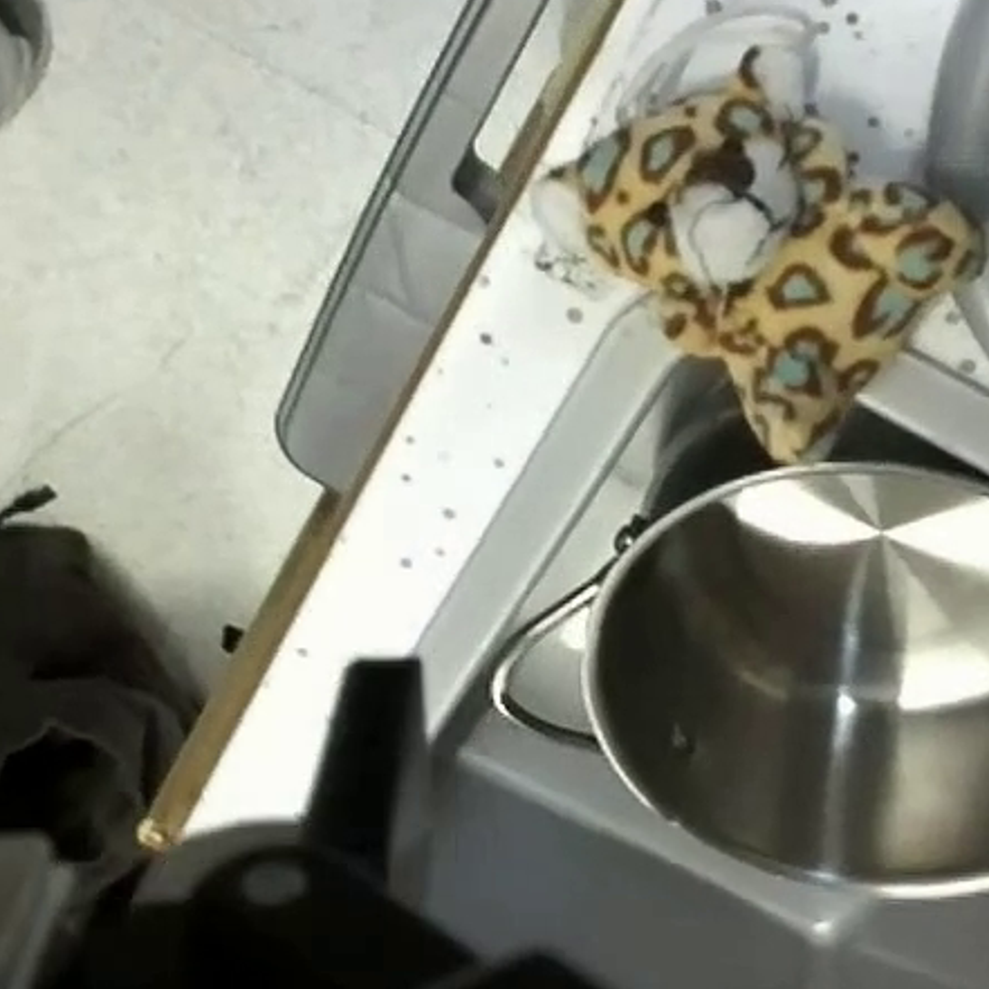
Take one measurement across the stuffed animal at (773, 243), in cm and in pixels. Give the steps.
Physical span ≈ 5.7 cm
Edge pixels: (645, 115), (889, 359)
Apparent span = √((889 - 645)² + (359 - 115)²) = 345 px
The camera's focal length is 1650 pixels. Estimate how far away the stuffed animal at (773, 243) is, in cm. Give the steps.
Distance from the camera = focal length × physical span / apparent span = 1650 × 5.7 / 345 = 27.3 cm
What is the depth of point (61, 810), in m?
1.078
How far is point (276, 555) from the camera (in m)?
1.153
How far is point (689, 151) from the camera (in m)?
0.266
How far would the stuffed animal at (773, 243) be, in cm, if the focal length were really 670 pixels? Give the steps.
Distance from the camera = focal length × physical span / apparent span = 670 × 5.7 / 345 = 11.1 cm
